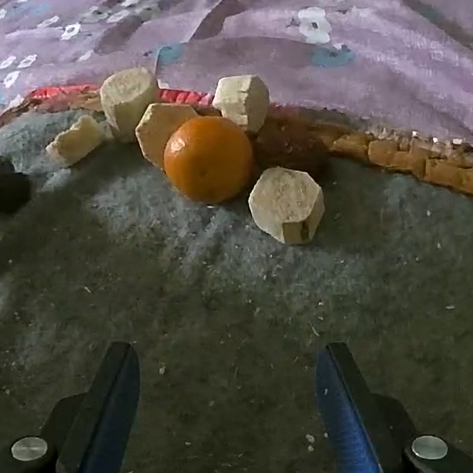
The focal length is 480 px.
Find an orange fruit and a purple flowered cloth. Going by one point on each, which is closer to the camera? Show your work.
Orange fruit: at (209, 157), depth ≈ 17.2 cm
Purple flowered cloth: at (386, 20), depth ≈ 22.1 cm
Comparison: 17.2 < 22.1
Answer: orange fruit
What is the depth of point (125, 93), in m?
0.204
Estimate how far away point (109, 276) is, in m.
0.184
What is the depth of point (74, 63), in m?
0.307
